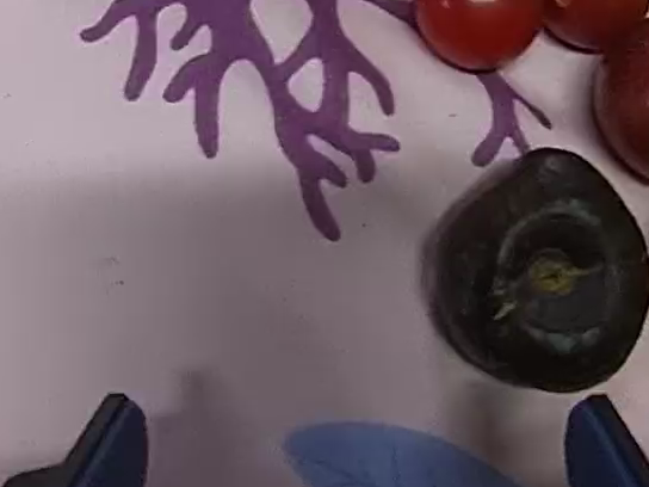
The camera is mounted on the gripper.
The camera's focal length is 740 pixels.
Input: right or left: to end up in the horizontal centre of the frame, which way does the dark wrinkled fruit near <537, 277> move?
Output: left
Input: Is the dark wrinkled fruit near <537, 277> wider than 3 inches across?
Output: no
